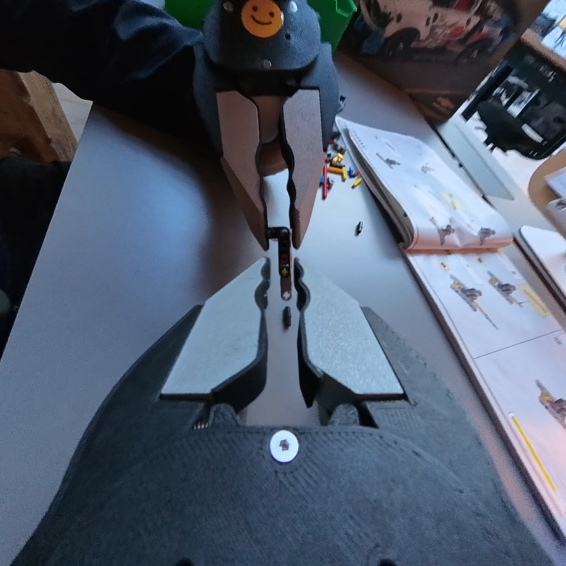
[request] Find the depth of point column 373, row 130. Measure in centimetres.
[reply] 41.5 centimetres from the camera.
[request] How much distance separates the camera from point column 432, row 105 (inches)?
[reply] Estimated at 22.7 inches.
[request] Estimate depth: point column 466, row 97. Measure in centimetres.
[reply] 54.3 centimetres, roughly.
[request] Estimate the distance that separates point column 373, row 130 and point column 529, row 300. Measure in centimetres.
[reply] ~34.8 centimetres
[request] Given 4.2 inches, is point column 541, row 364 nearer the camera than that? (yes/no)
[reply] no
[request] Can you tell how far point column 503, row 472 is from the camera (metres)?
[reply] Maybe 0.189 metres.
